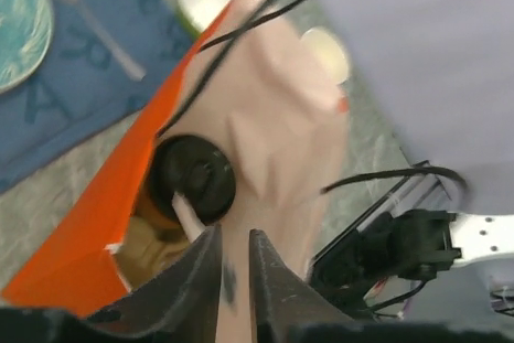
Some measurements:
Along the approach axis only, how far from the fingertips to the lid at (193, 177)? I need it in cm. 16.9 cm.
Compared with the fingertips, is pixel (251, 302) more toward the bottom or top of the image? Bottom.
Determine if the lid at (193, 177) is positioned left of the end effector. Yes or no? Yes.
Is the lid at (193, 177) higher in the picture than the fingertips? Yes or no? Yes.
